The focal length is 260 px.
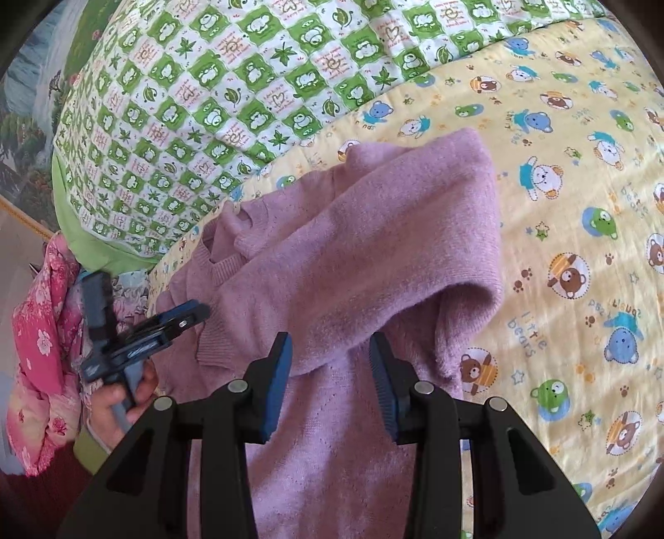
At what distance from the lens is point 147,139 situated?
0.26m

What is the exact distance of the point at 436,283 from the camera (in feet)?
0.40

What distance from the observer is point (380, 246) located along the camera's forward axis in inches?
6.75

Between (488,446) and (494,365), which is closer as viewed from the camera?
(488,446)

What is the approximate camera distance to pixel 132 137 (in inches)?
9.83

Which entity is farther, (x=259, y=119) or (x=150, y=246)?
(x=150, y=246)

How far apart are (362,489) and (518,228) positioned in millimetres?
214

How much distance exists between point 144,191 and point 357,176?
0.38 meters

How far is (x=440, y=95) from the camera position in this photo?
0.19 meters

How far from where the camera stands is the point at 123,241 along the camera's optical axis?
0.44 meters

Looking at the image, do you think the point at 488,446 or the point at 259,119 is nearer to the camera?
the point at 488,446

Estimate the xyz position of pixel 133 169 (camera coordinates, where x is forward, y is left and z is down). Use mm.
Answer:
(299, 319, -169)

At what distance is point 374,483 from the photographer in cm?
13.3

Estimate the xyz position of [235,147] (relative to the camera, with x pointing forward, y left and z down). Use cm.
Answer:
(31.0, 13.1, -17.6)

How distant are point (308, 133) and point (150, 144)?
23.6 centimetres

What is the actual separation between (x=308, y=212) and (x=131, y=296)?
628mm

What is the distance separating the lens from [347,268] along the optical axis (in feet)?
0.63

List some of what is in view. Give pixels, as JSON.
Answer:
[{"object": "folded sleeve", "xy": [374, 257]}]
